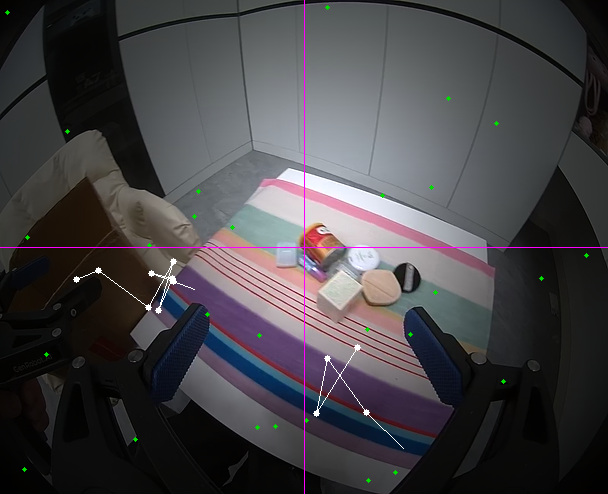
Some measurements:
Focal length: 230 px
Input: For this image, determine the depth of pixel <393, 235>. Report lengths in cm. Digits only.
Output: 45
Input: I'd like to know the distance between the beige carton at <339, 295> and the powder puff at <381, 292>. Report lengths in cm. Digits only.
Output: 8
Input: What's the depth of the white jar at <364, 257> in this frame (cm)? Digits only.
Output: 39
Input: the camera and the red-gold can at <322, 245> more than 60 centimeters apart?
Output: no
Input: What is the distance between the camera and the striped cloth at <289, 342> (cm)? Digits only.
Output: 32
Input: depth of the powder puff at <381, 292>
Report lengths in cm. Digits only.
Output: 35
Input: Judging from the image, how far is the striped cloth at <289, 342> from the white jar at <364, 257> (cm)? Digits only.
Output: 19
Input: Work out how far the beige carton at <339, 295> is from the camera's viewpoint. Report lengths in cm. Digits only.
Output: 31
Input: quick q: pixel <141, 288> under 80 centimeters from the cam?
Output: yes
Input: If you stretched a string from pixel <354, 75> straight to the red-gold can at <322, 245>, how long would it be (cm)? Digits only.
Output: 96
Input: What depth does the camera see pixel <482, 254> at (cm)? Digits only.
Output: 41
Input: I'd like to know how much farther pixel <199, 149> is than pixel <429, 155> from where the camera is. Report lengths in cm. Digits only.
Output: 30
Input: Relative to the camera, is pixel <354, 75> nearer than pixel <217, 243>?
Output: no
